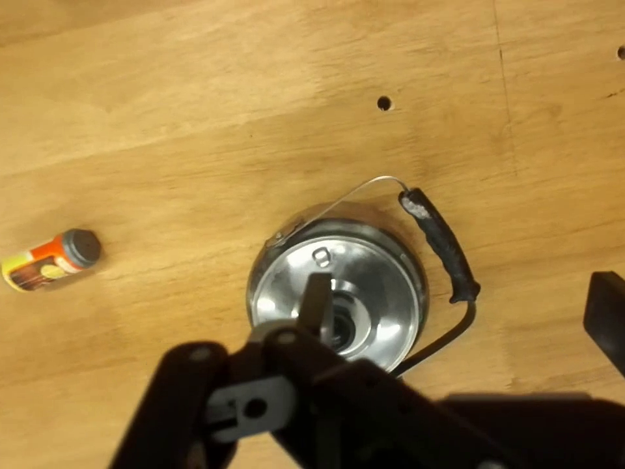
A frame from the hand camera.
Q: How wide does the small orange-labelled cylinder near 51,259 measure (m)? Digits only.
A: 0.025
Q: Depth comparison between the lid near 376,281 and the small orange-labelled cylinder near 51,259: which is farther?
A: small orange-labelled cylinder
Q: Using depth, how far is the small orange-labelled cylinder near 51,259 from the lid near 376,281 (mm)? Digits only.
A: 219
